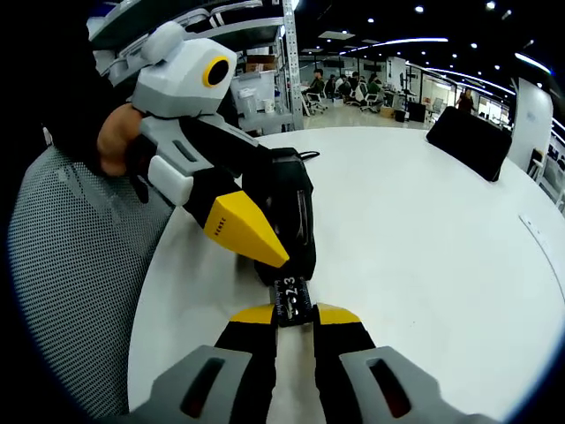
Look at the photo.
Taking depth into account, point (x=213, y=110) and the tape measure at pixel (x=292, y=302) are 16 cm apart.
The tape measure at pixel (x=292, y=302) sits 11 cm from the camera.
Measured from the camera, the closer of point (x=206, y=286) and point (x=410, y=172) is point (x=206, y=286).
Point (x=213, y=110) sits 13 cm from the camera.
The distance between the camera and point (x=201, y=311) comes out to 12 cm.
From where the picture was taken, point (x=347, y=248) is about 16 cm away.
